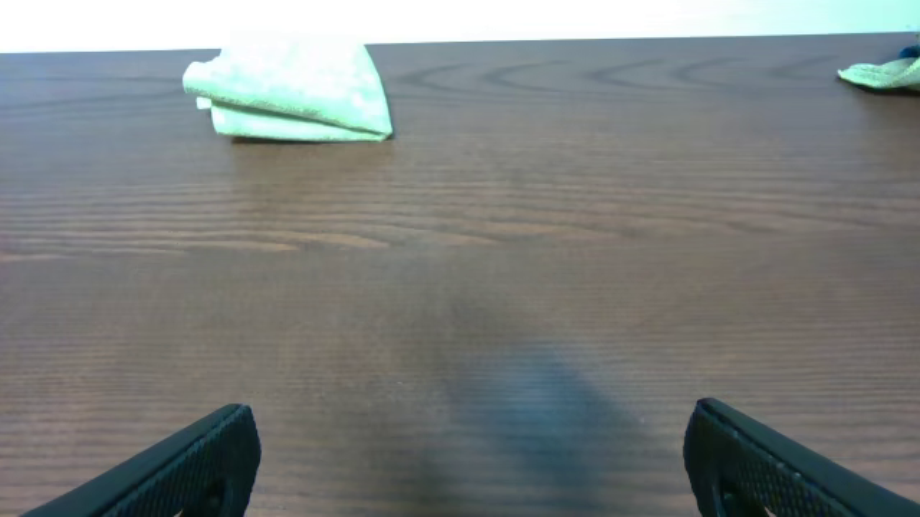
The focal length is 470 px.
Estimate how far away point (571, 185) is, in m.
0.36
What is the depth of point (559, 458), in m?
0.22
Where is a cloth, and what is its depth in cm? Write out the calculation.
Pixel: (285, 91)
Opposite edges: (186, 91), (383, 91)
Size in the image = 383 - 186 = 197 px
Physical size ≈ 15.4 cm
Distance from the camera = focal length × physical size / size in the image = 470 × 15.4 / 197 = 36.7 cm
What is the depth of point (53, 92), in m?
0.49
